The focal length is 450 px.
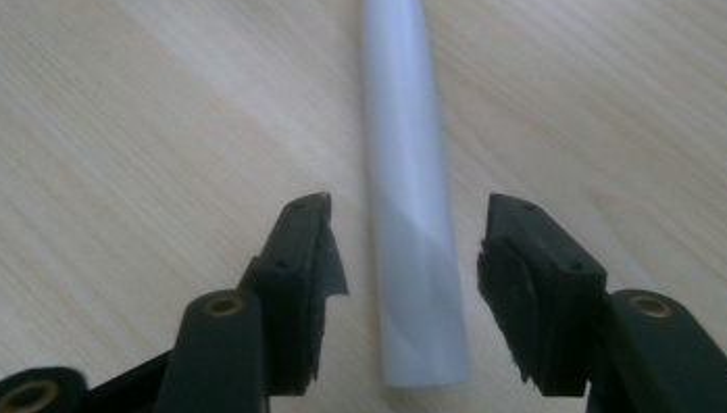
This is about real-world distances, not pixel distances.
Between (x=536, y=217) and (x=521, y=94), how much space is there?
4.02 inches

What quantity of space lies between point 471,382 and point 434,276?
0.038m

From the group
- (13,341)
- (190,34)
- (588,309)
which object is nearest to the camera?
(588,309)

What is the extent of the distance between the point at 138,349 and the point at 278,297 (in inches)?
3.88

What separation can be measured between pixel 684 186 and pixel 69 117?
22.8 cm

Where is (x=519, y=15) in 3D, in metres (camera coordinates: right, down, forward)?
(0.064, -0.079, 0.184)

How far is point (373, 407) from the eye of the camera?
0.143 meters

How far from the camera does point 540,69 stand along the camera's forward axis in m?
0.178

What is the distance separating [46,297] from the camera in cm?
14.8

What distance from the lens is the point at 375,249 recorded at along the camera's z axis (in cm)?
15.0

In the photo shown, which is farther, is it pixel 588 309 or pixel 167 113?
pixel 167 113

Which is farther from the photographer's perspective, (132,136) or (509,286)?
(132,136)

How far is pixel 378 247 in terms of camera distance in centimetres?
14.9

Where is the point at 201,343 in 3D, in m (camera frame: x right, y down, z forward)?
(-0.022, 0.018, 0.060)

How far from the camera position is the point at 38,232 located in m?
0.153

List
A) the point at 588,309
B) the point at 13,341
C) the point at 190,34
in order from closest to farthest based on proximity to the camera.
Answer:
the point at 588,309 → the point at 13,341 → the point at 190,34

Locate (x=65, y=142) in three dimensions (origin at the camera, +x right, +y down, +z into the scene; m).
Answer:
(-0.107, -0.023, 0.162)

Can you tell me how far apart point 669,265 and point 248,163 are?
153 mm

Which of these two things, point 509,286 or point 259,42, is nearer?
point 509,286

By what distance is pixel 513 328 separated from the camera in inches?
3.37

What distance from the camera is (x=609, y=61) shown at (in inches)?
7.10

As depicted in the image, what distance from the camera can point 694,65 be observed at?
0.595 feet
